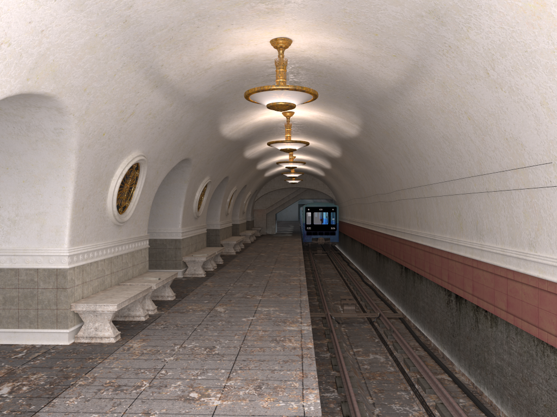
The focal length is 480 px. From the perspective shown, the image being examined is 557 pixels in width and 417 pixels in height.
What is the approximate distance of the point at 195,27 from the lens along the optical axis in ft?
18.2

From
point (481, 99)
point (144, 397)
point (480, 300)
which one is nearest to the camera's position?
point (144, 397)

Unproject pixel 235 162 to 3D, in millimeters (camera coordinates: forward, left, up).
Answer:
(15881, 1406, 1531)

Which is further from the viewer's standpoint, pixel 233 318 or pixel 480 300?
pixel 233 318

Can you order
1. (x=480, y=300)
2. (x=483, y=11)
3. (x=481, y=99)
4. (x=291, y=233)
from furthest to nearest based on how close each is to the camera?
1. (x=291, y=233)
2. (x=480, y=300)
3. (x=481, y=99)
4. (x=483, y=11)

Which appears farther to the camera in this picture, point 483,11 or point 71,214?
point 71,214

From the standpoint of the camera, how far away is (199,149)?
35.8 ft

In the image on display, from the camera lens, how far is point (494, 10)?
3.98 metres

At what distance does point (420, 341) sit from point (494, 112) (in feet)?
19.1

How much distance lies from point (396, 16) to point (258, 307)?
17.4 feet

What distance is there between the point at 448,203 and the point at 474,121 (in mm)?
2600

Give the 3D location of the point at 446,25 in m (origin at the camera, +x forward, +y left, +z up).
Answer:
(4.68, -1.63, 1.77)

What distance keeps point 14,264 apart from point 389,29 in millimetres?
5429

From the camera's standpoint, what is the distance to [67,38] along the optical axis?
4316 mm

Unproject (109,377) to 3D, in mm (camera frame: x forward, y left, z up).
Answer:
(4942, 1730, -1736)

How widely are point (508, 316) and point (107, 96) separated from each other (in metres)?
5.62

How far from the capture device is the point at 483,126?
5.72m

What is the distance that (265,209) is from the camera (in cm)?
3233

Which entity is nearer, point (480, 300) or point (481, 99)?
point (481, 99)

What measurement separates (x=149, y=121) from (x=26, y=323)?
3267mm

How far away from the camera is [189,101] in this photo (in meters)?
7.89

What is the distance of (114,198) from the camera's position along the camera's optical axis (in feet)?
23.9

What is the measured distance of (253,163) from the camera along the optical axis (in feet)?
62.1
